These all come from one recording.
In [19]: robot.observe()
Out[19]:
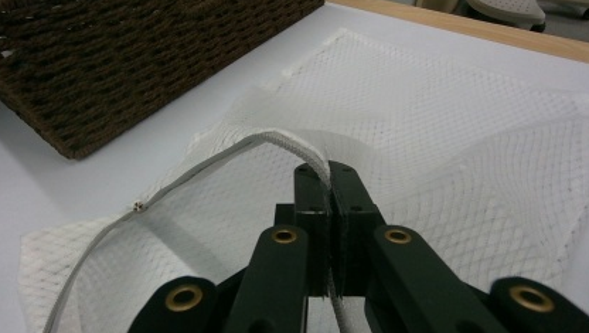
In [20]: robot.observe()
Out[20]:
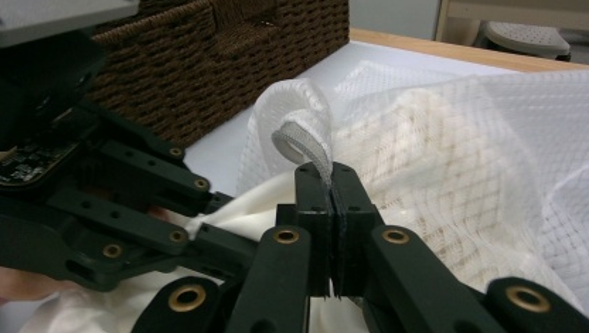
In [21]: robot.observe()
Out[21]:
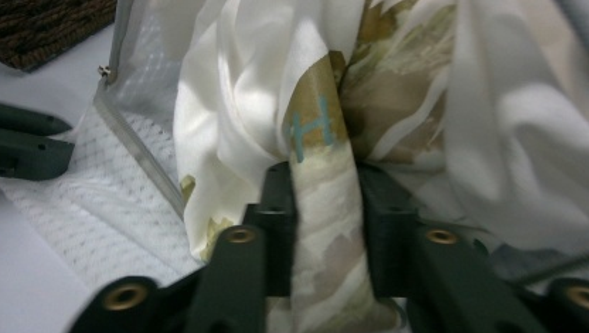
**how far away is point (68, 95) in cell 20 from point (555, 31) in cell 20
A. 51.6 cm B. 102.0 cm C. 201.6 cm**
C

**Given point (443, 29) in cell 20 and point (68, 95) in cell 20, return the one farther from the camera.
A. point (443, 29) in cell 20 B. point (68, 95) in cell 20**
A

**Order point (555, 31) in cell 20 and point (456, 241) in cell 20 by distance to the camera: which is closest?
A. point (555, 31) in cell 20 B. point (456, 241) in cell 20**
B

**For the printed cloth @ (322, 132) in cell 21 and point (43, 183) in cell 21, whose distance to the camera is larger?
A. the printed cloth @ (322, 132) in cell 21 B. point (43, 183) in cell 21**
B

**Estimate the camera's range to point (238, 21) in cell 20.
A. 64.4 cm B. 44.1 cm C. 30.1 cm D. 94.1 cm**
C

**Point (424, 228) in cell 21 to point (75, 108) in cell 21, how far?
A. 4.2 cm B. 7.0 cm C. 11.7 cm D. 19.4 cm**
D

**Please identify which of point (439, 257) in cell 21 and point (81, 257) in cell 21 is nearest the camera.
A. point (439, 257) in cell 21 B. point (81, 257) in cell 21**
A

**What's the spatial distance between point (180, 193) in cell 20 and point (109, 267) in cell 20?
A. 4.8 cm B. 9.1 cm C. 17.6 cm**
A

